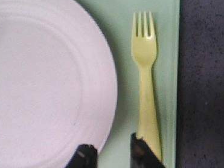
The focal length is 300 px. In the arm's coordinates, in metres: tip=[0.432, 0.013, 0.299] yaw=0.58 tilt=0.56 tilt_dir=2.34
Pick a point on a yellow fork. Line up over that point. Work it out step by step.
Yellow fork: at (146, 79)
Going straight down, the gripper lands at: (135, 150)
Gap right in the picture: about 0.015 m
Gap up in the picture: about 0.068 m
Picture right, in the arm's axes = (cos(yaw), sin(yaw)) = (cos(0.58), sin(0.58)) = (0.836, 0.548)
Picture up, in the arm's axes = (-sin(yaw), cos(yaw)) = (-0.548, 0.836)
Move = gap right * picture right + gap up * picture up = 0.015 * (0.836, 0.548) + 0.068 * (-0.548, 0.836) = (-0.025, 0.065) m
New position = tip + move = (0.432, 0.013) + (-0.025, 0.065) = (0.407, 0.078) m
Length of the move = sqrt((-0.025)^2 + 0.065^2) = 0.070 m
Lined up to begin with (within 0.02 m)? 0.070 >= 0.02, so no
